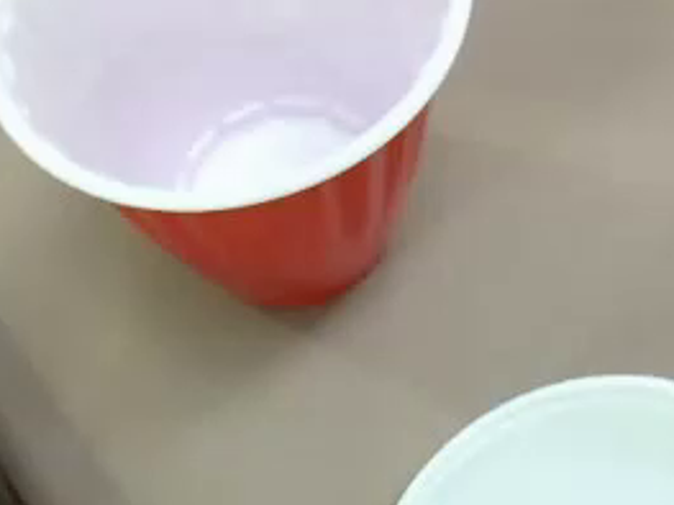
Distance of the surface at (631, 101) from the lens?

about 27.7 centimeters

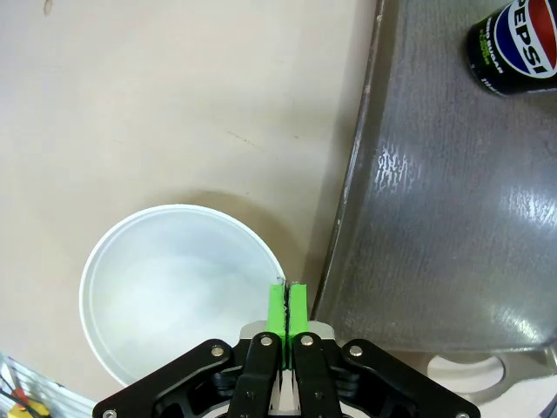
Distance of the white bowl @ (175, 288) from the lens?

about 18.1 centimeters

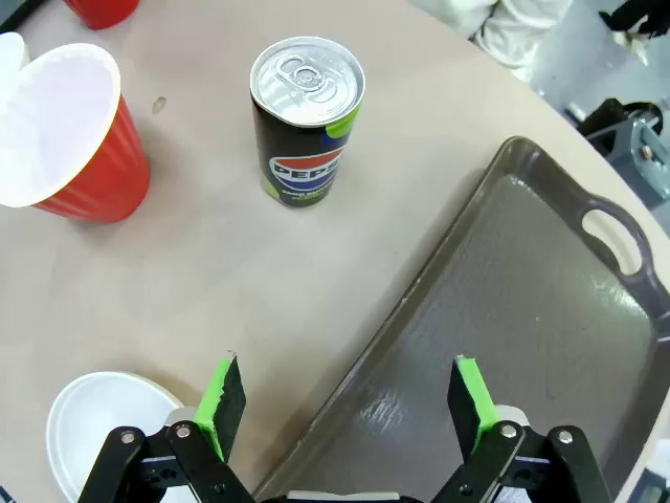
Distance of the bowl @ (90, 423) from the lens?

about 20.7 centimeters

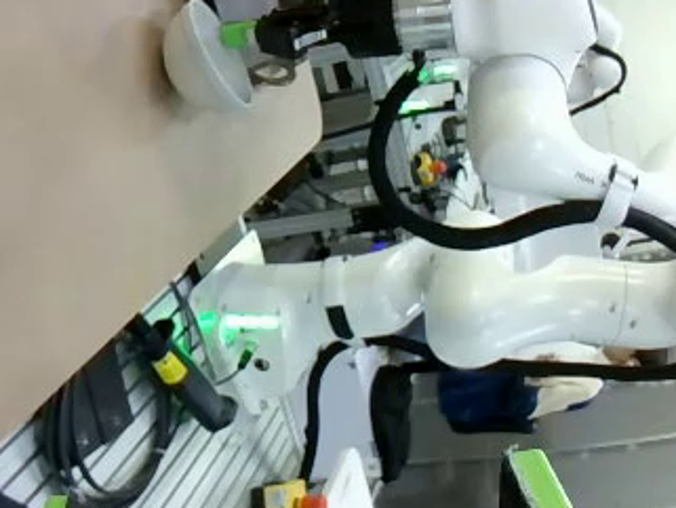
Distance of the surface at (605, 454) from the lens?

about 392.8 centimeters

